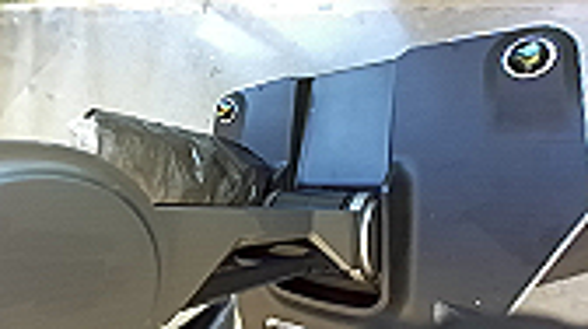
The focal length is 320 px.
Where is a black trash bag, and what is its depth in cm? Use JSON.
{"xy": [190, 169], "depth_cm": 41.7}
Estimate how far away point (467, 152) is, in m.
0.405
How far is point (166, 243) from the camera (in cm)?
18.8
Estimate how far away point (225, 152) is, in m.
0.483
